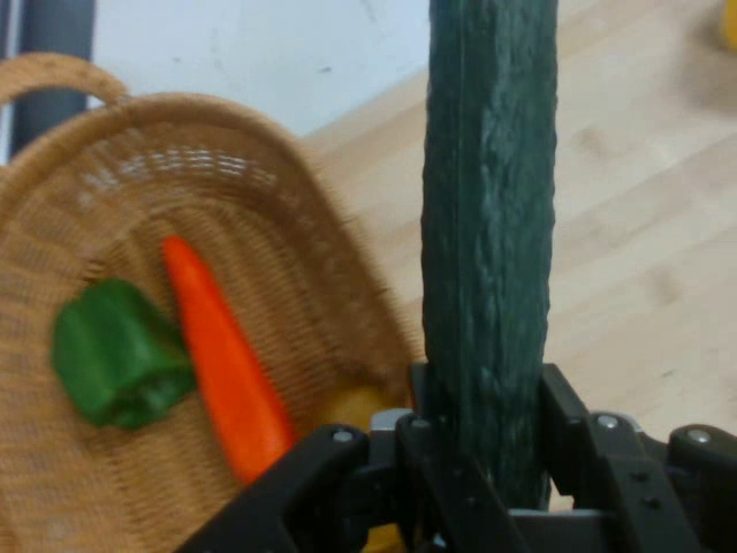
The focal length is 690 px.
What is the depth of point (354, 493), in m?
0.13
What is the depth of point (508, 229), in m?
0.15
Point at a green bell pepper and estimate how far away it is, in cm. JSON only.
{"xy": [121, 363], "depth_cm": 39.1}
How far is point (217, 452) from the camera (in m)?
0.43
